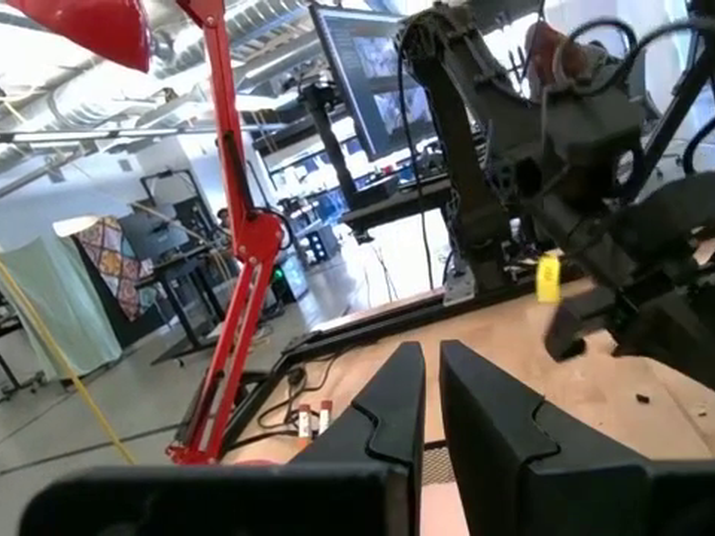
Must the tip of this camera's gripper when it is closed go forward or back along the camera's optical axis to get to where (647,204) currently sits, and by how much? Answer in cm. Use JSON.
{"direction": "forward", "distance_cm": 19.0}

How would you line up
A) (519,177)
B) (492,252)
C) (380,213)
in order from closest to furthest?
(519,177), (492,252), (380,213)

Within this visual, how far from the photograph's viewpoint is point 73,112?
4.540m

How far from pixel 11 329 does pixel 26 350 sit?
11.79 inches

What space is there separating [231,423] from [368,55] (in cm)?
109.1

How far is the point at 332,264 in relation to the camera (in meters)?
5.252

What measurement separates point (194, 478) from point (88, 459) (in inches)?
151.36

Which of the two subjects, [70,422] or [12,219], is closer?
[70,422]

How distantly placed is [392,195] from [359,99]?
285 millimetres

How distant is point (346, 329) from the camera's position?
33.06 inches

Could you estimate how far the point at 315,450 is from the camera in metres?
0.062

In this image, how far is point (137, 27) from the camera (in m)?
0.433

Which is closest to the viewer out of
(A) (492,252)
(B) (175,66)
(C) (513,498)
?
(C) (513,498)

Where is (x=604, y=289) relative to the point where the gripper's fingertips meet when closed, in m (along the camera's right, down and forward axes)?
(0.149, -0.006, 0.204)

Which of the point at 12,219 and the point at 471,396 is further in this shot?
the point at 12,219

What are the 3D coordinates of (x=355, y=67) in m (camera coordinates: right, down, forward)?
(-0.005, -0.537, 1.295)

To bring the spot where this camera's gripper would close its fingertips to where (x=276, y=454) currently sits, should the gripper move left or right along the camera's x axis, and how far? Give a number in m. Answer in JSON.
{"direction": "left", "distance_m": 0.108}

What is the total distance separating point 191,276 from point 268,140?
1.563 meters

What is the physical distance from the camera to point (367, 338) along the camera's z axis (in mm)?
777

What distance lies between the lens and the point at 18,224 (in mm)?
5179

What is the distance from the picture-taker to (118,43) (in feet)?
1.401

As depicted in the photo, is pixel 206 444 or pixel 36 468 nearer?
pixel 206 444

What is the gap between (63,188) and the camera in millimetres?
5315

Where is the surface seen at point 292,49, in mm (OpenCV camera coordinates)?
(-640, -2172, 4836)

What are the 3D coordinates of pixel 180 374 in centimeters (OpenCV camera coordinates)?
(-153.4, 93.0, 425.6)

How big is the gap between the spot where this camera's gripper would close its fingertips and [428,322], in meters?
0.650

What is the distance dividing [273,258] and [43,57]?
4.648 metres
